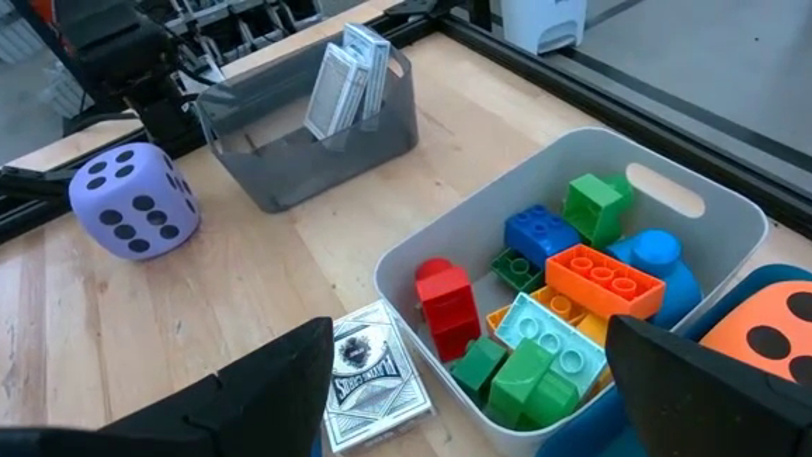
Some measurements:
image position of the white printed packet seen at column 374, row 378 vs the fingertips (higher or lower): lower
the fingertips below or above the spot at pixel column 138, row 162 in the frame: below
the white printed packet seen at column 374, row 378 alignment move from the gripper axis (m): left: 0.044, then down: 0.122
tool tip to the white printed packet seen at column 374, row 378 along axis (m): 0.152
